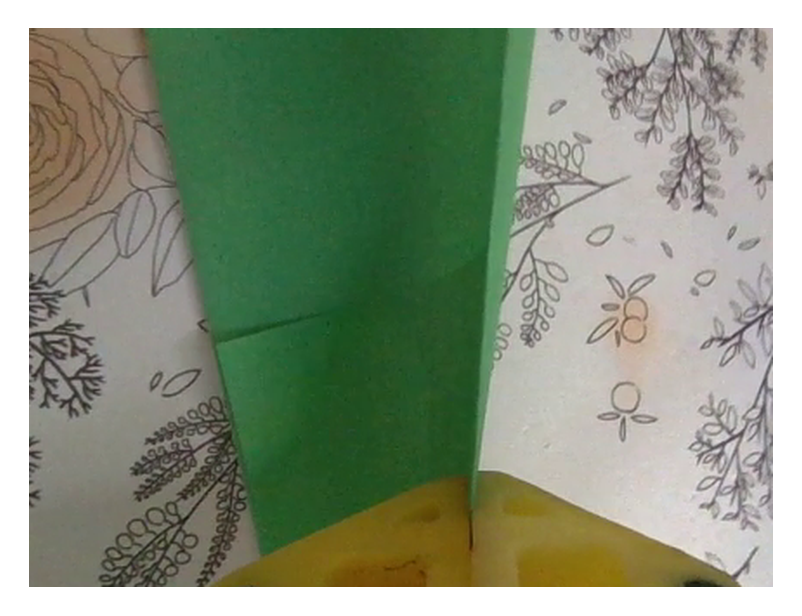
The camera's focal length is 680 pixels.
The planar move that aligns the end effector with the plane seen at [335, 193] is 0.02 meters left and 0.03 meters up.
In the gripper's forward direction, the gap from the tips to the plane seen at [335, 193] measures 0.04 meters.
